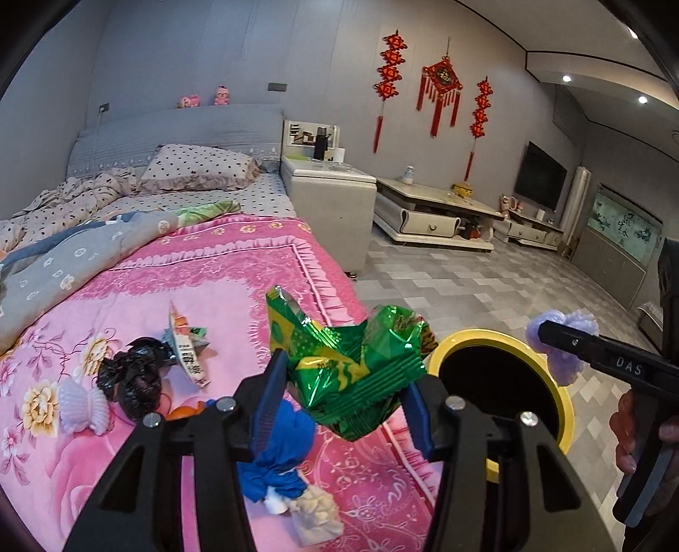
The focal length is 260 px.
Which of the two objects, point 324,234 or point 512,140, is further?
point 512,140

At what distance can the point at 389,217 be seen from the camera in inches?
87.69

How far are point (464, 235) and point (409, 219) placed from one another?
2.605 ft

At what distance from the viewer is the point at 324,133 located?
172.3 cm

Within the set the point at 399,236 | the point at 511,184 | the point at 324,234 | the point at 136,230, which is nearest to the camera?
the point at 136,230

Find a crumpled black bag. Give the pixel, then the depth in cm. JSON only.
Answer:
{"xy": [132, 381], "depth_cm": 21.6}

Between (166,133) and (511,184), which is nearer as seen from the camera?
(166,133)

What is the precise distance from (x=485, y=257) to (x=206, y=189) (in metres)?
2.535

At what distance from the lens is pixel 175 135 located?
4.720ft

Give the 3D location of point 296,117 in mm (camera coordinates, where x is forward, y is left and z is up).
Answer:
(1911, 377, 1512)

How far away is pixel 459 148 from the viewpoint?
2.449 metres

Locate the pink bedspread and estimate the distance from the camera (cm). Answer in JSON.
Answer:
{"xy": [203, 272], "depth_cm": 51.3}

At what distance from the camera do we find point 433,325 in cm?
131.2

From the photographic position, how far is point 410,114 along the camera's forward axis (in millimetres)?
2120

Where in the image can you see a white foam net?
(82,404)

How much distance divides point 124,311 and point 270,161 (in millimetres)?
1693

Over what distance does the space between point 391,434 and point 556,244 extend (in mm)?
5145

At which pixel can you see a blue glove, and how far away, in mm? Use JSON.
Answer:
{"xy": [281, 459], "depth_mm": 178}

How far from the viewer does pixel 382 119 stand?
6.881 feet

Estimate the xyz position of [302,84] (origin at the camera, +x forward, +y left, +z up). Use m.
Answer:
(1.743, 0.322, 1.786)

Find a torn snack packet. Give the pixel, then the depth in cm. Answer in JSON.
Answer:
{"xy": [189, 343], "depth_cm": 29.3}

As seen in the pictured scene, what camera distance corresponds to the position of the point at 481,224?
8.186 feet

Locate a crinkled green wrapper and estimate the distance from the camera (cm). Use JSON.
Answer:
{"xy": [352, 366], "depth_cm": 9.4}
